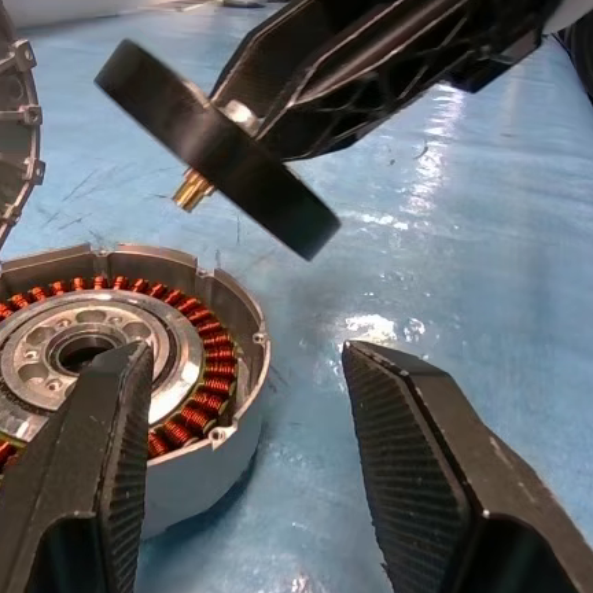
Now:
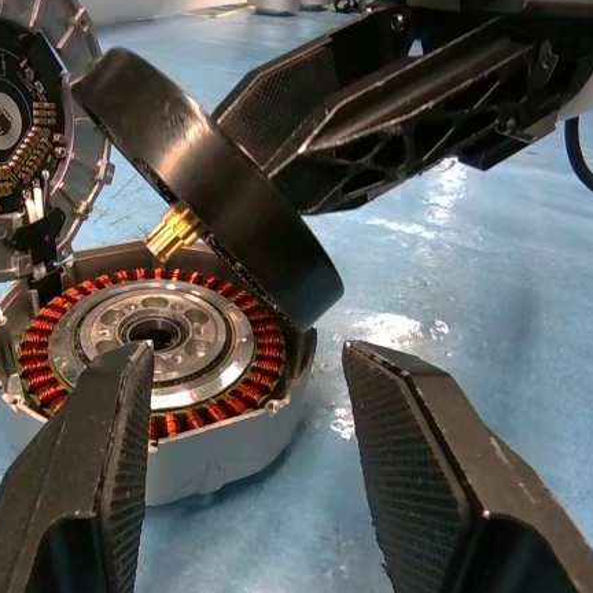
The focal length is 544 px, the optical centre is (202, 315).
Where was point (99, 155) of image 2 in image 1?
[26, 152]
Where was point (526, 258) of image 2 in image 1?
[505, 246]
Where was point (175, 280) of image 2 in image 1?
[116, 289]
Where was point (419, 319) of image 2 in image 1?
[392, 318]
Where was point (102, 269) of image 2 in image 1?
[36, 281]
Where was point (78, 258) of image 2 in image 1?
[8, 269]
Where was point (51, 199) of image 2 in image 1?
out of view
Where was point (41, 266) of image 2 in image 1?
out of view
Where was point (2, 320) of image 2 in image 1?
out of view
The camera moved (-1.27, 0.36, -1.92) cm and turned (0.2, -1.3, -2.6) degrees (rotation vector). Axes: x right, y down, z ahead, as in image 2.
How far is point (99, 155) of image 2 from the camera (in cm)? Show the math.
Same point in image 1: (26, 152)
Lens distortion: small
With the camera's turn undone = (26, 152) rotated by (-0.2, 1.3, 2.6) degrees = (47, 148)
Shift in x = 47 - 99 = -52 px
Pixels from centre = 47 - 202 = -155 px
Depth = (focal length * move right - pixels from centre * move ahead) / shift = (544 * (-1.27) - (-155) * (-1.92)) / (-52) = (-690.88 - 297.6) / (-52) = -988.48 / (-52) = 19.0 cm
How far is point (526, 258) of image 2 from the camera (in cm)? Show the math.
Same point in image 1: (505, 246)
Lens distortion: small
With the camera's turn undone = (505, 246) rotated by (-0.2, 1.3, 2.6) degrees = (524, 261)
Shift in y = 261 - 258 = 3 px, too small to triangulate
Estimated depth: about 26.2 cm
